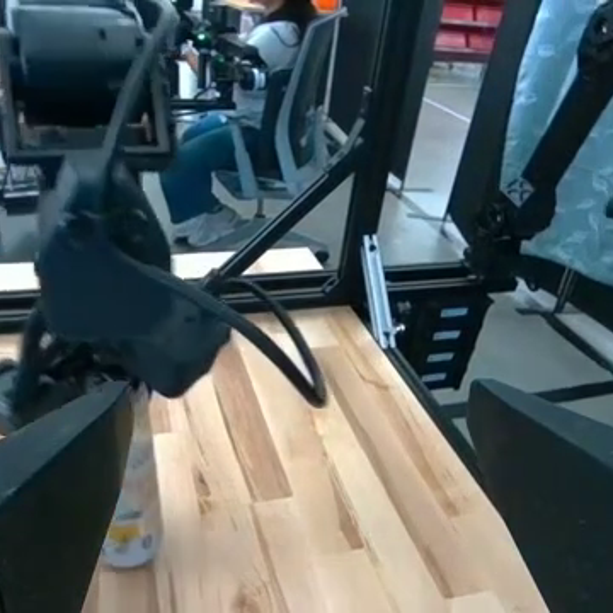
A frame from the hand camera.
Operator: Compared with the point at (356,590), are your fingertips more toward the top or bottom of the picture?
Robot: top
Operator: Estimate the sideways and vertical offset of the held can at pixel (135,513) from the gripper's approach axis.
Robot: 10.2 cm to the left / 23.0 cm down
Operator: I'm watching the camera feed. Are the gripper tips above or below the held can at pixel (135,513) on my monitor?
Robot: above
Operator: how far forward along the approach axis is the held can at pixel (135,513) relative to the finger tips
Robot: approx. 24.2 cm
